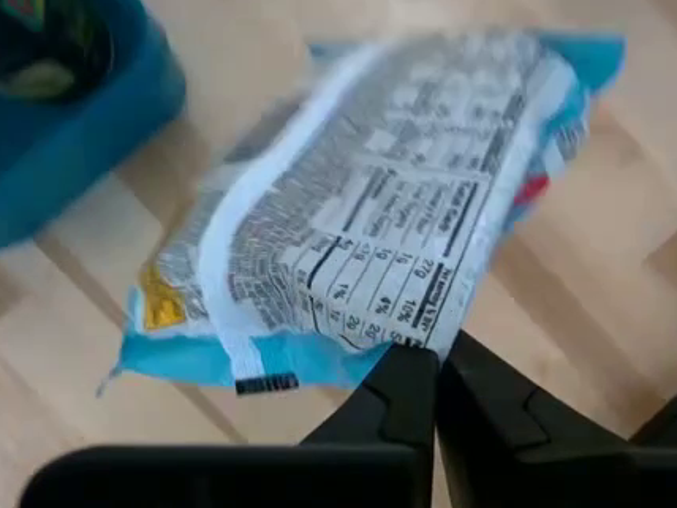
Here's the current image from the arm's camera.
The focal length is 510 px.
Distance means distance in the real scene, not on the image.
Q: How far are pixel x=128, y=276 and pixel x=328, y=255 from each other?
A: 14.8 centimeters
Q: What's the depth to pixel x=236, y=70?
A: 21.8 centimeters
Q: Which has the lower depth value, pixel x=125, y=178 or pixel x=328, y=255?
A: pixel x=328, y=255
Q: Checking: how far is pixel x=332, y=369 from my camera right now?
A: 11.3 centimeters
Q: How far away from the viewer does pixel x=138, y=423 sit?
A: 22.8 centimeters
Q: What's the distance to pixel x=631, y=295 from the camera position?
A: 22.0 centimeters
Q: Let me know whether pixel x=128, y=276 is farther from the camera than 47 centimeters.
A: no
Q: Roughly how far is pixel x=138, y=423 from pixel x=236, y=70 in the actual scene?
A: 15.5 centimeters
